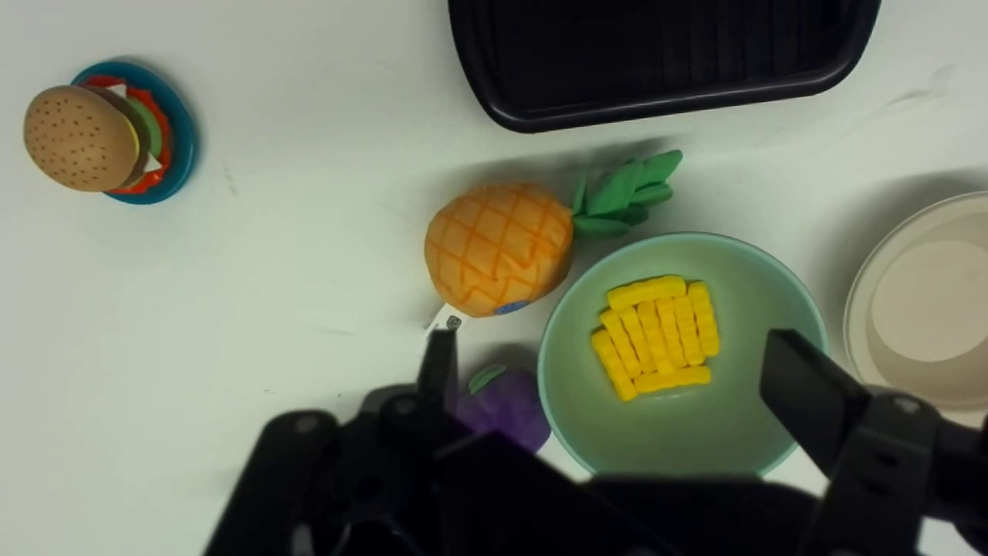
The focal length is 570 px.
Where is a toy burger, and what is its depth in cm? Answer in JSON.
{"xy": [86, 138], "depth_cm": 34.9}
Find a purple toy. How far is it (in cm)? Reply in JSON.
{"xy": [509, 406], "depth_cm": 38.5}
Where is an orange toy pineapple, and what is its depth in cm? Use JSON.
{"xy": [498, 247], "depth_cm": 33.5}
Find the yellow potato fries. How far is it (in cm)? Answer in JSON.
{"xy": [655, 332], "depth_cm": 39.7}
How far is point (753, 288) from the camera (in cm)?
35.8
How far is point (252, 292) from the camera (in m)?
0.433
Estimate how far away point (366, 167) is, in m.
0.403
